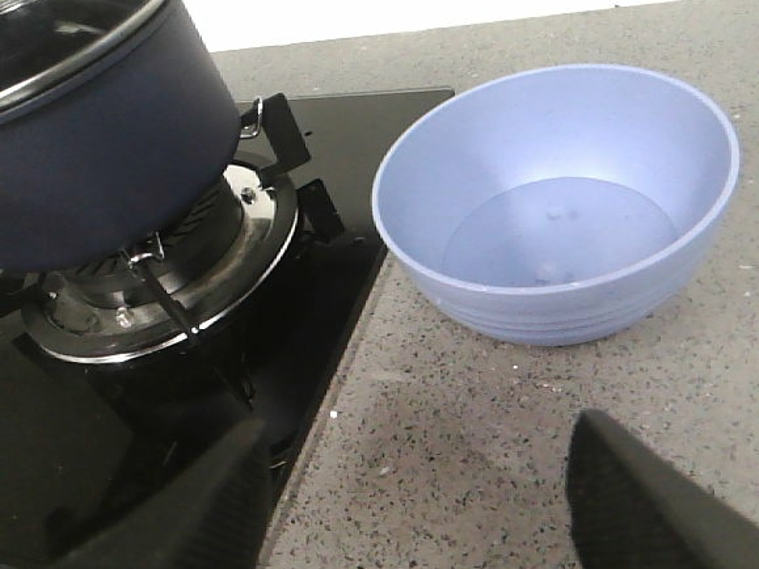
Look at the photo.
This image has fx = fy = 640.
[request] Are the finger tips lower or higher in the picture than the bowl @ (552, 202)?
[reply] lower
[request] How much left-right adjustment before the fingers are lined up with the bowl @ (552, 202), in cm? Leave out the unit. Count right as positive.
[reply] 6.9
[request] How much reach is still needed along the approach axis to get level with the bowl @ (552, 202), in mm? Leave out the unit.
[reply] 225
